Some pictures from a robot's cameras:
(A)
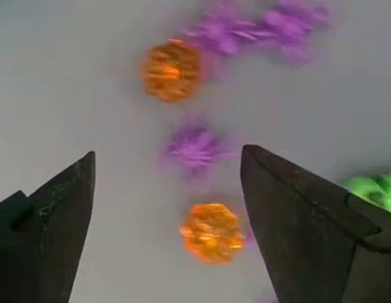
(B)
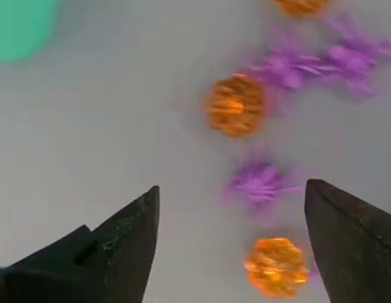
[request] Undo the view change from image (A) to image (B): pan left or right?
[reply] right
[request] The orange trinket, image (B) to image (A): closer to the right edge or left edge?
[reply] left edge
